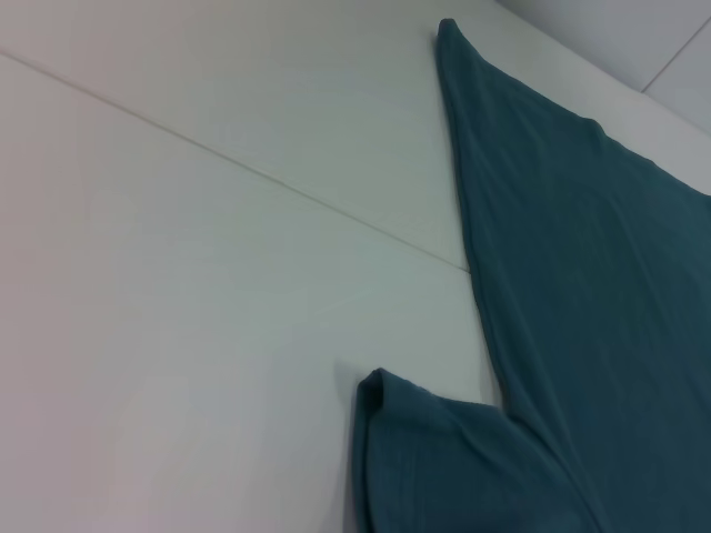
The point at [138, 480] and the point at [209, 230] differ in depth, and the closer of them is the point at [138, 480].
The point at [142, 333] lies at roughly 9 inches from the camera.
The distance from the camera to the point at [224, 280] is 10 inches.
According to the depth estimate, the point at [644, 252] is 19 inches from the camera.
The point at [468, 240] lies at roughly 15 inches from the camera.
